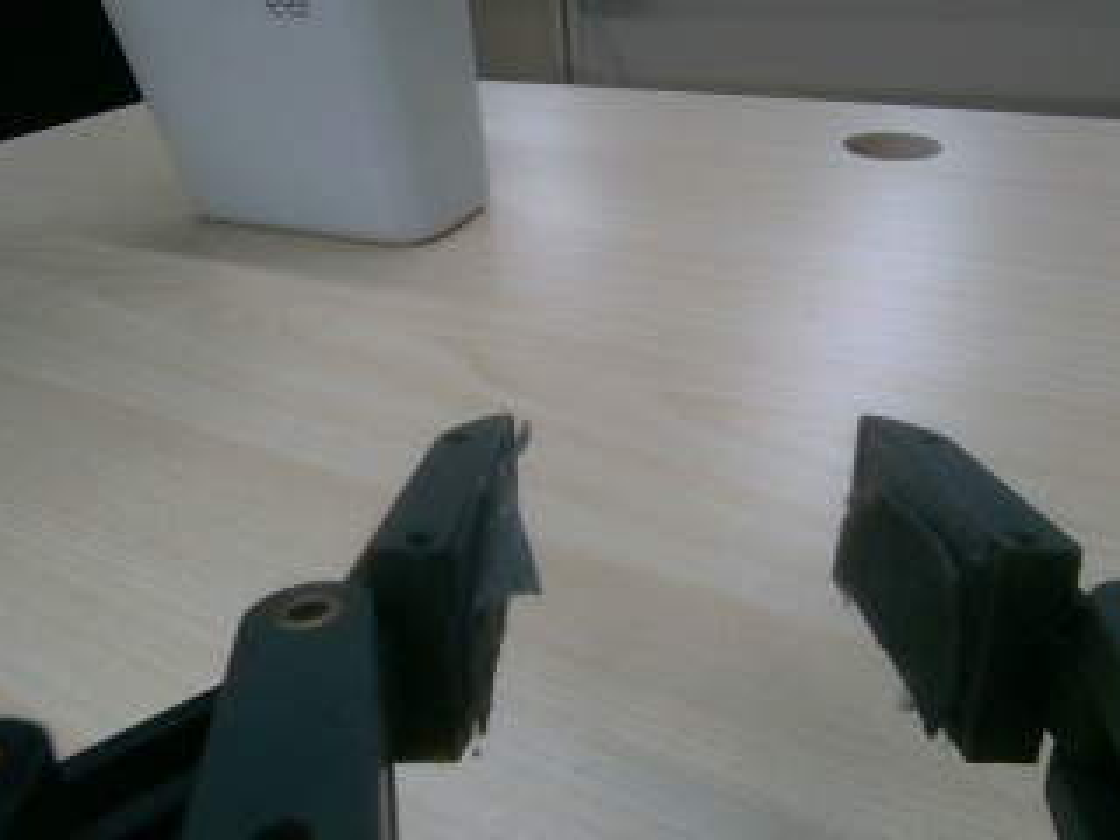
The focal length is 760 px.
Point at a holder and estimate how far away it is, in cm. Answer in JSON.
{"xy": [309, 106], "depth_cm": 28.8}
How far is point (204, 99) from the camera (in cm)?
30.5
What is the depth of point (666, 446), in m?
0.203
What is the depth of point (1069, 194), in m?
0.325
